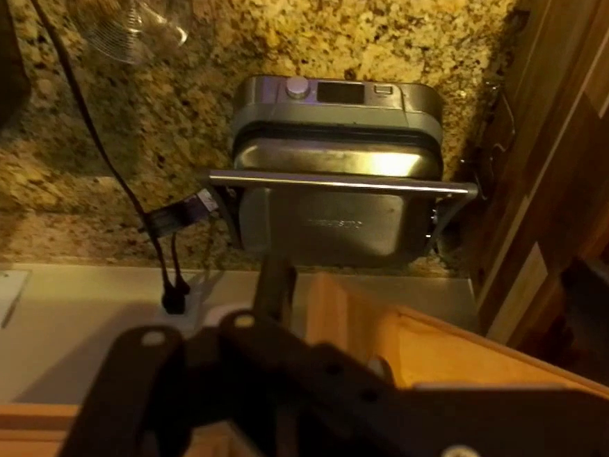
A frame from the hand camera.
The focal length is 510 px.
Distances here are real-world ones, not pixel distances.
<question>Please estimate how far point (148, 35) lies from point (530, 201). Answer in a sentence.</question>
<answer>I'd say 52.5 cm.</answer>
<question>what depth is point (539, 348) at
Answer in a sentence.</question>
<answer>Point (539, 348) sits about 61.9 cm away.</answer>
<question>What depth would a depth sensor at the camera report for point (575, 444)? Answer in a sentence.</question>
<answer>It's roughly 8.0 cm from the lens.</answer>
<question>Is point (133, 248) more in the foreground than point (256, 354)?</question>
<answer>No.</answer>
